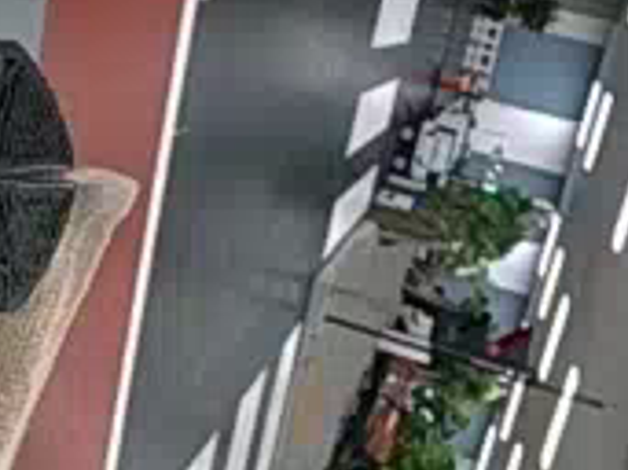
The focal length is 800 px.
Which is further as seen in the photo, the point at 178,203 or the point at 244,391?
the point at 244,391

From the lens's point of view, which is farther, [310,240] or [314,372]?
[314,372]

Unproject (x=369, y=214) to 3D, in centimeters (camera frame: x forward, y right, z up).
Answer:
(869.6, 60.8, 23.1)

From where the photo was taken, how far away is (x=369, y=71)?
21.263 ft

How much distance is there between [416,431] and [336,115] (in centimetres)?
709.4

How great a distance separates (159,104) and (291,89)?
1.696 m

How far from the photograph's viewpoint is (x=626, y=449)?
5.860m

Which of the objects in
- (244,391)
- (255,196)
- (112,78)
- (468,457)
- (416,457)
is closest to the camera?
(112,78)

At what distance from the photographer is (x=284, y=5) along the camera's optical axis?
3.899 meters

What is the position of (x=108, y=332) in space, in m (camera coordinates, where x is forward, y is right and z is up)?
(3.054, -0.771, -0.362)

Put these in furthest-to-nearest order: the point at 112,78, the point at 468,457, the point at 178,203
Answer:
the point at 468,457 > the point at 178,203 > the point at 112,78

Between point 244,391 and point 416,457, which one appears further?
point 416,457

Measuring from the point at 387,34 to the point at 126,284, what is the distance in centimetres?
445.3

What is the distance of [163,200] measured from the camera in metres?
3.187

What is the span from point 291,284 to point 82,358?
10.248 ft

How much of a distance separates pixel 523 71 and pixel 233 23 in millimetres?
12107

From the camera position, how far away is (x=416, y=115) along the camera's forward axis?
10319mm

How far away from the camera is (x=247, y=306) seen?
4901mm

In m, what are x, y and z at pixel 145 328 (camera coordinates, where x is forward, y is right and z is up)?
(3.395, -0.704, -0.387)

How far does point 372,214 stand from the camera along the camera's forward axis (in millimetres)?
8767

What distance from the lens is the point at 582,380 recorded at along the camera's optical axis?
8147 mm

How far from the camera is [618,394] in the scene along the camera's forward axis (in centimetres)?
654.3

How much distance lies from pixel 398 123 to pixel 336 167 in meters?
2.899
